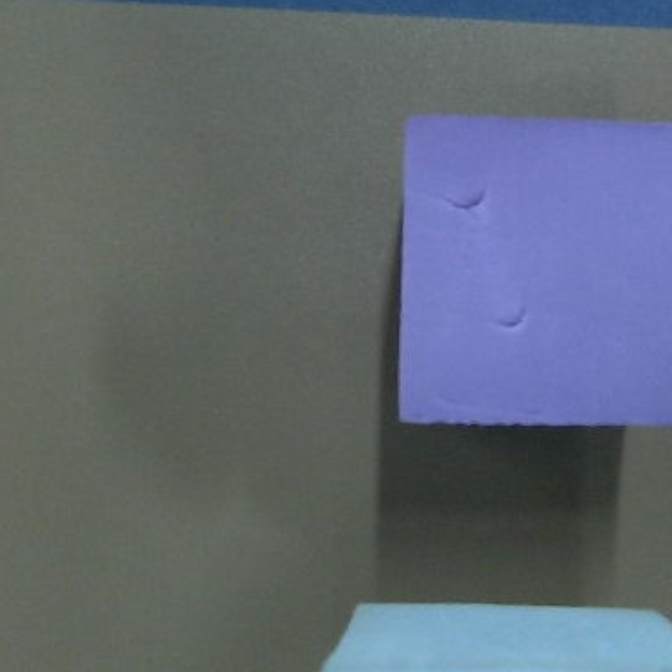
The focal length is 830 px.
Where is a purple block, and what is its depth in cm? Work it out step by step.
Position in the image: (556, 234)
Edges: (554, 422), (559, 121)
Span in pixels = √((559 − 554)² + (422 − 121)²) = 301 px
Physical span ≈ 5.9 cm
Depth = focal length × physical span / span in pixels = 830 × 5.9 / 301 = 16.3 cm
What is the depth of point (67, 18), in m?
0.22
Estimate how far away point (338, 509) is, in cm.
21.6
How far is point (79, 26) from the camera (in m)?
0.22
